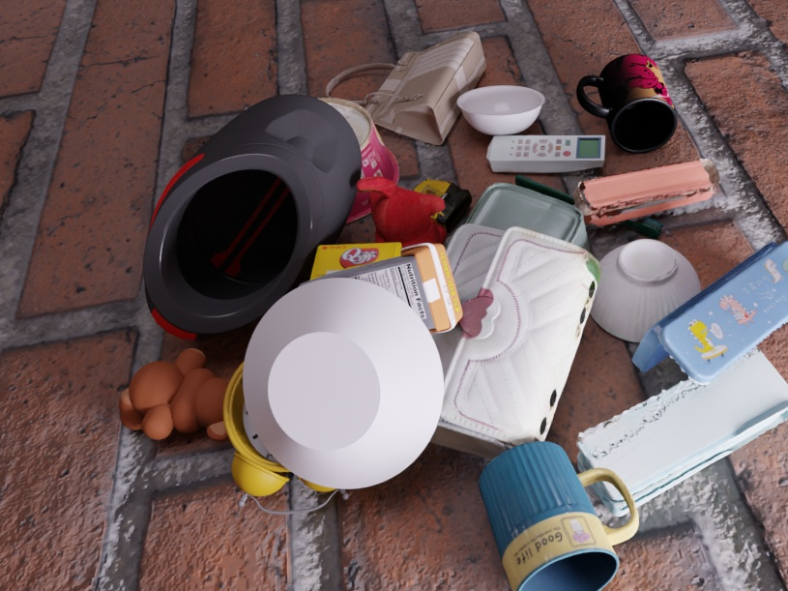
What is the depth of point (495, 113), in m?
1.103
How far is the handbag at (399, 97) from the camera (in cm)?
119.0
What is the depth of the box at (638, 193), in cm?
99.4
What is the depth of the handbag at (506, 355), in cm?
79.9
